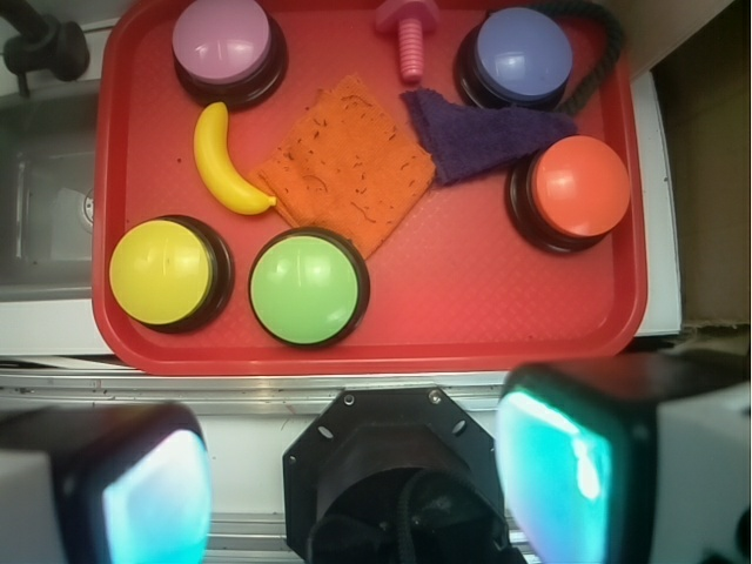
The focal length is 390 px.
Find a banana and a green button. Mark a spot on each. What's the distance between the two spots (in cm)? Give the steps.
Banana: pixel (222, 162), depth ≈ 26.9 cm
Green button: pixel (307, 288), depth ≈ 25.1 cm
Difference across the image ≈ 10.8 cm
Depth difference = 26.9 − 25.1 = 1.8 cm
Total distance = √(difference across the image² + depth difference²) = √(10.8² + 1.8²) = 10.9 cm
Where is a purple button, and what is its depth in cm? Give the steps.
Pixel: (524, 56)
Edge pixels: (476, 39), (569, 74)
Span in the image = √((569 − 476)² + (74 − 39)²) = 99 px
Physical span ≈ 7.1 cm
Depth = focal length × physical span ÷ span in the image = 390 × 7.1 ÷ 99 = 28.0 cm
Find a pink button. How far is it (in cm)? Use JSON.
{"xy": [222, 41], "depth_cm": 26.0}
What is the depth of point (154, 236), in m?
0.26
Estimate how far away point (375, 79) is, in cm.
29.5
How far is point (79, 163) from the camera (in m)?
0.31
